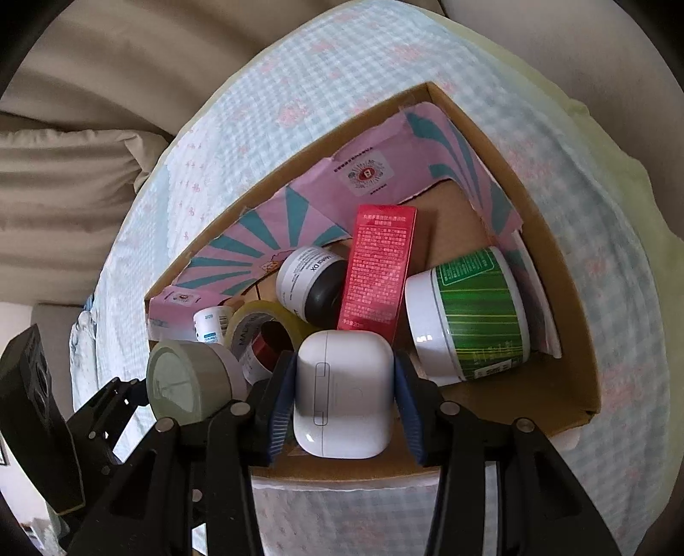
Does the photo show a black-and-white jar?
Yes
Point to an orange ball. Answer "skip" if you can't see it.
skip
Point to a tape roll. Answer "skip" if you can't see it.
(265, 325)
